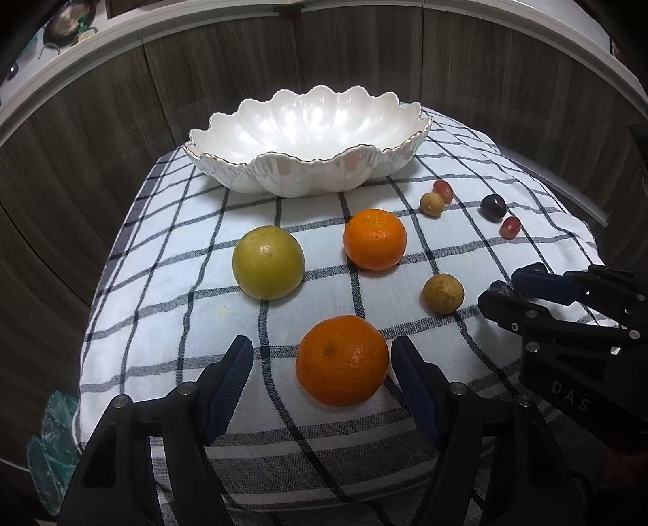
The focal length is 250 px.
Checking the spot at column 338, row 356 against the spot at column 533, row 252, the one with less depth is the spot at column 338, row 356.
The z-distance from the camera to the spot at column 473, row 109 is 15.6 inches.
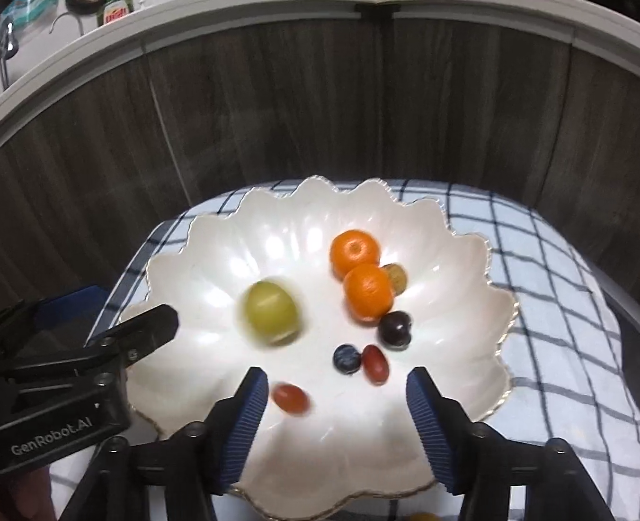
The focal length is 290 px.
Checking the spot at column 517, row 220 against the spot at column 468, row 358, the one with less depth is the spot at column 468, row 358.
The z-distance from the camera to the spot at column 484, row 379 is 5.4 inches.
